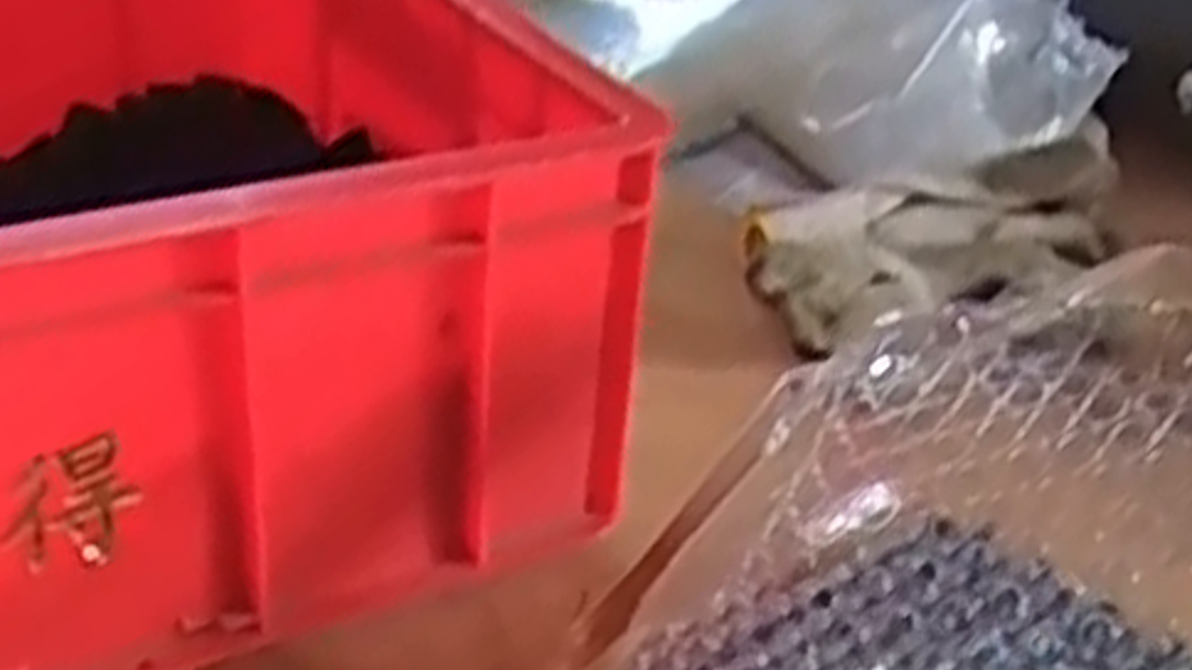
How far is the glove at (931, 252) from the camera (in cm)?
82.6
